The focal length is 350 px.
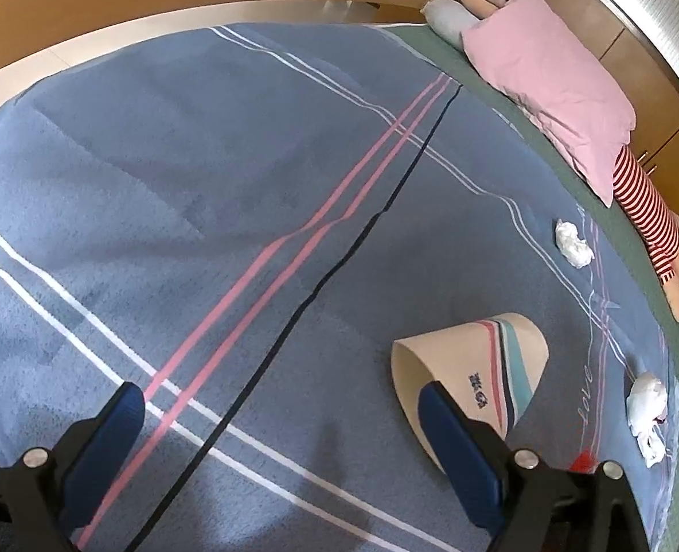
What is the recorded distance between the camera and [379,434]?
0.559 feet

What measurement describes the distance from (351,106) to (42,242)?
0.279 m

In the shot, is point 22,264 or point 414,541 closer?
point 22,264

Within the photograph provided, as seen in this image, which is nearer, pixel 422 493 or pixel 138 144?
pixel 422 493

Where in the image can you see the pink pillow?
(564, 92)

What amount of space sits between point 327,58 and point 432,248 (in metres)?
0.257

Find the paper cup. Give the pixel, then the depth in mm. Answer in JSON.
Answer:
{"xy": [478, 373], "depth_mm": 168}

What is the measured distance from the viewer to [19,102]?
158mm

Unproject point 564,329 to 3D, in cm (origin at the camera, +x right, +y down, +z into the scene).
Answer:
(22.8, 5.0, 29.8)

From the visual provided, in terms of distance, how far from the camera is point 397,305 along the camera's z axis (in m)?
0.214

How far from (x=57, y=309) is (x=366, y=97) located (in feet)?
1.073

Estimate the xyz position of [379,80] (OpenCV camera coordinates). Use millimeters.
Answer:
(55, -227, 367)

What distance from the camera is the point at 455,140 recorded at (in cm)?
36.7

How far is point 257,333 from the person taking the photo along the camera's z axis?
167 mm

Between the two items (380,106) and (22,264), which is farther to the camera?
(380,106)

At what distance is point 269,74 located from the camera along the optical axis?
284 millimetres

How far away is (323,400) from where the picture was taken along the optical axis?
167 millimetres

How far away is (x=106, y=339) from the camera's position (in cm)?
13.1

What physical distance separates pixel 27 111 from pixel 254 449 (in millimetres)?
275
